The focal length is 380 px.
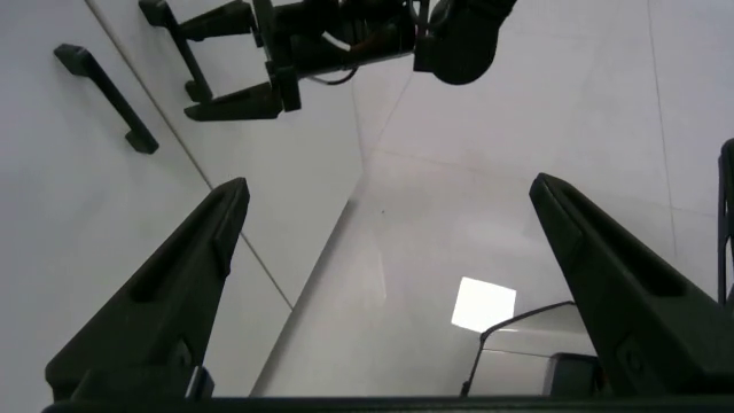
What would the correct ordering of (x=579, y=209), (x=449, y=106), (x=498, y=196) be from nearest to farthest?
(x=579, y=209) < (x=498, y=196) < (x=449, y=106)

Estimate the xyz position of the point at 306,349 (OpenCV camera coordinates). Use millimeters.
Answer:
(-122, 296, 805)

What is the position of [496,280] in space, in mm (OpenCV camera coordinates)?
(303, 160, 863)

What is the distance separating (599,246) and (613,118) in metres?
1.214

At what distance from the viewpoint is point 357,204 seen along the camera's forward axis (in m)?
1.007

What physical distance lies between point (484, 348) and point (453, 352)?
0.243 meters

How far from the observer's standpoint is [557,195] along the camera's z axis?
4.57 inches

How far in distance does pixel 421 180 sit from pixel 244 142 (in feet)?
2.002

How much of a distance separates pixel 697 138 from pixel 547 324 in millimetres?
856

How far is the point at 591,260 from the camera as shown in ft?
0.324

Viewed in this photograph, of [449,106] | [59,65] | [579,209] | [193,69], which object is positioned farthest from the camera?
[449,106]

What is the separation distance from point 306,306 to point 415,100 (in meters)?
0.730

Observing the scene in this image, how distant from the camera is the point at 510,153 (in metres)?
1.050

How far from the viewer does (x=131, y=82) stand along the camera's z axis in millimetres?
349

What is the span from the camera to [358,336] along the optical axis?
81.4 cm

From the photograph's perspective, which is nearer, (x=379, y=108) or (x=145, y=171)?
(x=145, y=171)

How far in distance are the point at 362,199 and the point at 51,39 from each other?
30.29 inches

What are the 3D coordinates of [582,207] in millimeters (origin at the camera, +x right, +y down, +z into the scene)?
(64, -1, 110)

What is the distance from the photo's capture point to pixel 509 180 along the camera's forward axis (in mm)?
1002

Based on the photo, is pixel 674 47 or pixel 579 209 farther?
pixel 674 47

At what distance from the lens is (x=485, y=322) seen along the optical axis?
814 mm

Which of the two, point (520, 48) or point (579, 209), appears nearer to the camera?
point (579, 209)

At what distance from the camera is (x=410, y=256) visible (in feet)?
2.994
